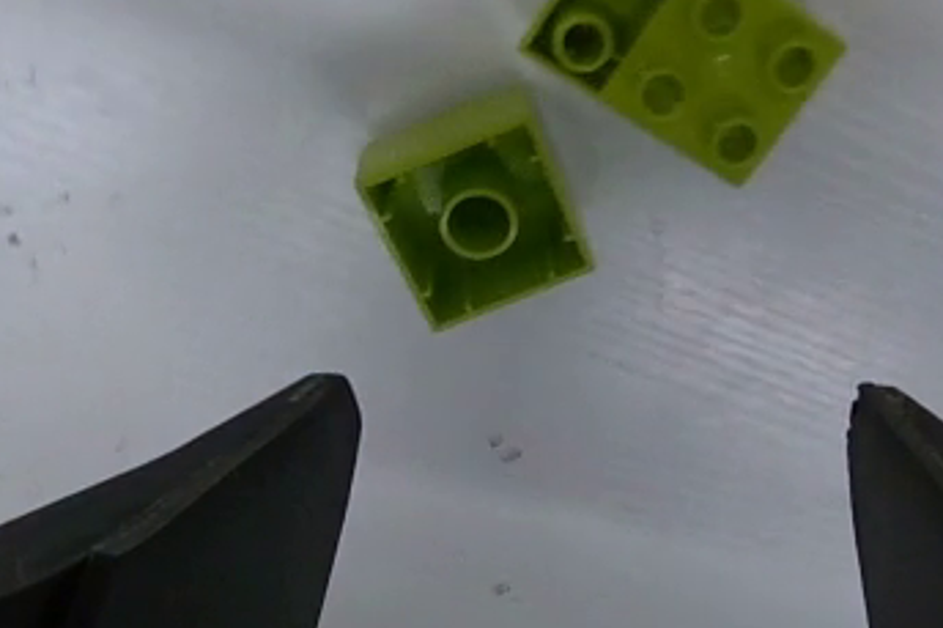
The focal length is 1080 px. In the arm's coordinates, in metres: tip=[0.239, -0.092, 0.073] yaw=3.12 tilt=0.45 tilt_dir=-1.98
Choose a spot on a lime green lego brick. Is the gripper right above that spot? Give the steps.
Lime green lego brick: pixel (461, 193)
Going straight down, the gripper lands at: (548, 256)
Gap right in the image ≈ -0.014 m
Gap up in the image ≈ 0.014 m
Image right, in the arm's axes = (cos(yaw), sin(yaw)) = (cos(3.12), sin(3.12)) = (-1.000, 0.022)
Image up, in the arm's axes = (-sin(yaw), cos(yaw)) = (-0.022, -1.000)
Move = gap right × image right + gap up × image up = -0.014 × (-1.000, 0.022) + 0.014 × (-0.022, -1.000) = (0.014, -0.014) m
Goal = tip + move = (0.239, -0.092) + (0.014, -0.014) = (0.253, -0.106) m
Length of the move = √(0.014² + (-0.014)²) = 0.01980 m
Lined up (within 0.02 m)? 0.01980 < 0.02, so yes
